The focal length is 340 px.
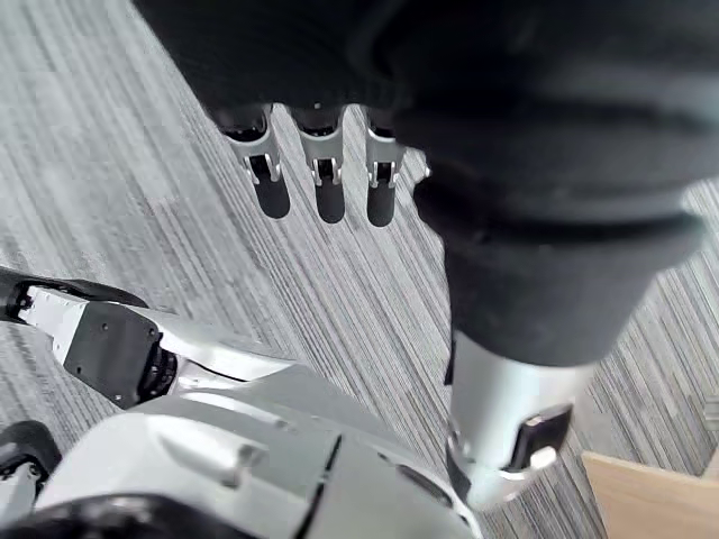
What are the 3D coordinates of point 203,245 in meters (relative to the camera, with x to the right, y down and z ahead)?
(-0.267, -0.054, 0.549)

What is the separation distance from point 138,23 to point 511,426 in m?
0.794

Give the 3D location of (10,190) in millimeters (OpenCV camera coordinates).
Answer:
(-495, -122, 464)

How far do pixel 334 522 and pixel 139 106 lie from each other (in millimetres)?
683

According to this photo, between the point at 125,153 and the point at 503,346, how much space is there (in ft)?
2.127

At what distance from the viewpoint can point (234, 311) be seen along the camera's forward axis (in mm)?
551

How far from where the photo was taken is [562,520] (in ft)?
2.545

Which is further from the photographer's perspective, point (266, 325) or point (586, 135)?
point (266, 325)

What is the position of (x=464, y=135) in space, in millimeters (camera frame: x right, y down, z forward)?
(12, -19, 45)

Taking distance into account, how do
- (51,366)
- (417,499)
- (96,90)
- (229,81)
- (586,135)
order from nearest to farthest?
(586,135) < (229,81) < (417,499) < (51,366) < (96,90)

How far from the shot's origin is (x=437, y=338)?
0.718 meters

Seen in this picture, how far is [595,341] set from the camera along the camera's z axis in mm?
61

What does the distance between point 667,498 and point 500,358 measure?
809 mm

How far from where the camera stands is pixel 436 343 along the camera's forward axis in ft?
2.346

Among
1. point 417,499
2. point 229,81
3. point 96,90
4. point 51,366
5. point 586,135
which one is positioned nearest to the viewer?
point 586,135

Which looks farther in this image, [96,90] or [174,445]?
[96,90]

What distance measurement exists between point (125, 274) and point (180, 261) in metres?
0.073

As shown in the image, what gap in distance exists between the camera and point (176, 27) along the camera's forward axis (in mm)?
52

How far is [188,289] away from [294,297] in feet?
0.543

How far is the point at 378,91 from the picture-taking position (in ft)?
0.186

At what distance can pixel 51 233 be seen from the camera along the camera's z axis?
0.475 metres

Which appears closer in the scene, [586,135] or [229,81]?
[586,135]

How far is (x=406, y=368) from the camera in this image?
0.674 meters
